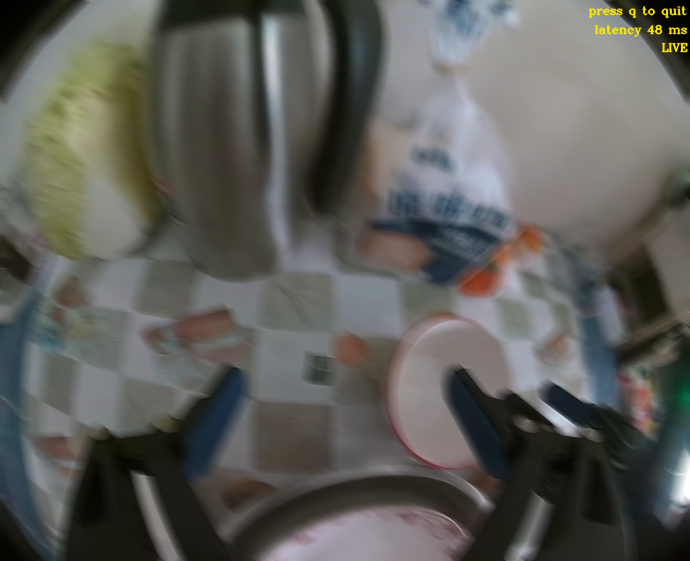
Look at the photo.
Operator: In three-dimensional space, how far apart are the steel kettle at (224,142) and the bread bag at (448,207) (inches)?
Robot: roughly 5.9 in
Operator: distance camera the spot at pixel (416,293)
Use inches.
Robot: roughly 10.6 in
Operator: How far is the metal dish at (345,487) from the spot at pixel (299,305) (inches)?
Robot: roughly 6.2 in
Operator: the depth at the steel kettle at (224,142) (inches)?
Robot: roughly 4.7 in
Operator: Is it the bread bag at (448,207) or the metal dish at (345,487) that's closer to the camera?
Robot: the metal dish
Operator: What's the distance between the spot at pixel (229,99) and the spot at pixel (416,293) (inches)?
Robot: roughly 9.4 in
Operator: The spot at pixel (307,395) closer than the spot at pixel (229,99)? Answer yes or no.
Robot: no
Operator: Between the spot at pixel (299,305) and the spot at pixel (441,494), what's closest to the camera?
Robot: the spot at pixel (441,494)
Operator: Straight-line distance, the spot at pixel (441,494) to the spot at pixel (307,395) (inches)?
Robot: roughly 5.4 in
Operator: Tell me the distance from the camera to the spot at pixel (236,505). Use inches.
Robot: roughly 6.1 in
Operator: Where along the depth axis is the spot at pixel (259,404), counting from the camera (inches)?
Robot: roughly 7.8 in
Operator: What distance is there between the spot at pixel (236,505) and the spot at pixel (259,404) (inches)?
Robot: roughly 3.8 in
